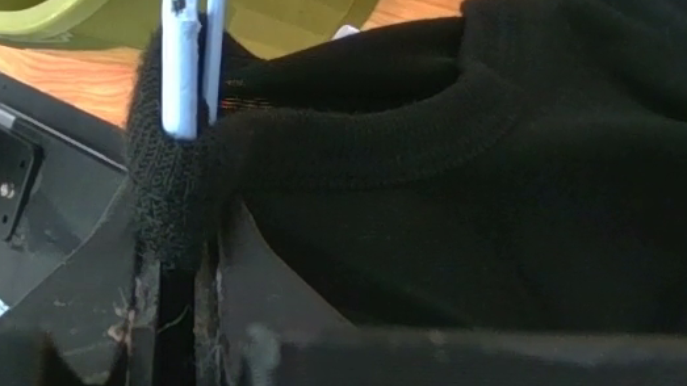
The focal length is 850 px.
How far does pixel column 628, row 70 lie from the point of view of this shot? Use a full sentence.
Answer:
From where the picture was taken, pixel column 628, row 70 is about 281 mm away.
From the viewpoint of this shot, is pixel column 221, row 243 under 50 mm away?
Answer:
no
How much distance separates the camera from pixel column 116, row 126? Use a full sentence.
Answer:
The camera sees pixel column 116, row 126 at a depth of 526 mm.
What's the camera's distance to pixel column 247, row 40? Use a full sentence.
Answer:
The depth of pixel column 247, row 40 is 369 mm.
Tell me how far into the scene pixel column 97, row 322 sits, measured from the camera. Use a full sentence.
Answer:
The depth at pixel column 97, row 322 is 81 mm.
